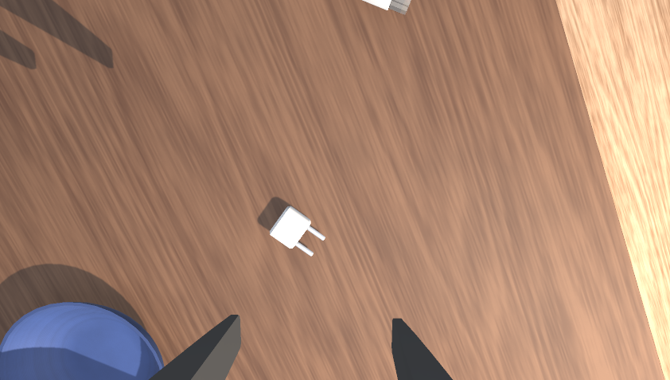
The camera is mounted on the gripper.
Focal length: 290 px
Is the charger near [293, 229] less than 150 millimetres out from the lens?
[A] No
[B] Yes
A
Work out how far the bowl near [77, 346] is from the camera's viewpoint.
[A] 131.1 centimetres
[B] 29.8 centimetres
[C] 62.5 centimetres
B
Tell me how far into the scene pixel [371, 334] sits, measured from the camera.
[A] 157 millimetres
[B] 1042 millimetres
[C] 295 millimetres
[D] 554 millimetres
C
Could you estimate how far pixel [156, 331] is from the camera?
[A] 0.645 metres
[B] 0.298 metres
B
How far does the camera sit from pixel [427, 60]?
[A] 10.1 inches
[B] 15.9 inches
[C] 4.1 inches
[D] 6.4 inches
A
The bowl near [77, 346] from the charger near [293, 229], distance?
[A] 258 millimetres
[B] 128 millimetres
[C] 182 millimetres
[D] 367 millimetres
A
